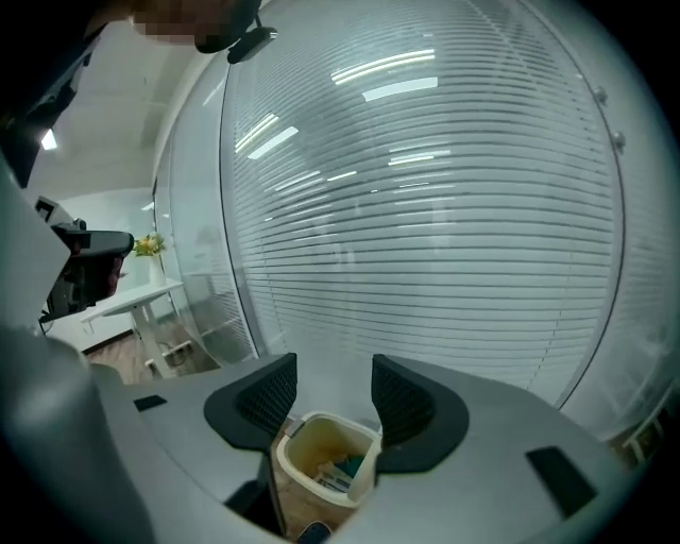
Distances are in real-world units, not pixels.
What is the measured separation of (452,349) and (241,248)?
2.100 feet

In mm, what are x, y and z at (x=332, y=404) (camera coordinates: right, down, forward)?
(-32, 514, 514)

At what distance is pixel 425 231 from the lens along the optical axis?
23.0 cm

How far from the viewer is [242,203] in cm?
42.9

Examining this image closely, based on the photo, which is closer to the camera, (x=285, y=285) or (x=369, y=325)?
(x=369, y=325)

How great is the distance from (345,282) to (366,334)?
12.8 cm

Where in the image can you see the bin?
(319,468)

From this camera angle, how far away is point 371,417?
43.6cm

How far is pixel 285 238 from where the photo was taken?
380mm

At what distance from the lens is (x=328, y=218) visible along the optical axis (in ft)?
1.007

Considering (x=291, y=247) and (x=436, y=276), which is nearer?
(x=436, y=276)

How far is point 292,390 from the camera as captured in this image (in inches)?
3.71

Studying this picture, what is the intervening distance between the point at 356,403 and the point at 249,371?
548mm

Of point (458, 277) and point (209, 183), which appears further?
point (209, 183)

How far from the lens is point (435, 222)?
0.220 meters

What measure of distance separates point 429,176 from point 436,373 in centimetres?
25.4

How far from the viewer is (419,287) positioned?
25.8 cm

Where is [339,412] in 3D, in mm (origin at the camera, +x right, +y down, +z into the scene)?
(-4, 565, 516)
